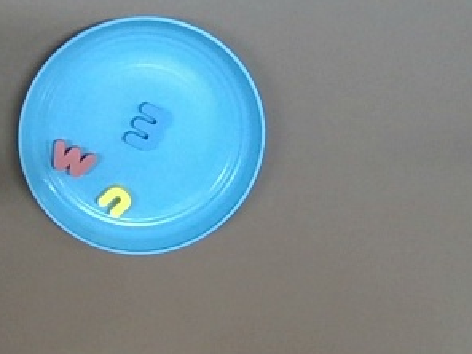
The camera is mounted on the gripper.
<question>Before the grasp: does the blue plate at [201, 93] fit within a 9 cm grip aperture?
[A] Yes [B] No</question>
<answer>B</answer>
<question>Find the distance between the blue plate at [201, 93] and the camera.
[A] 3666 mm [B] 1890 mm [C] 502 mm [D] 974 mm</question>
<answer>C</answer>
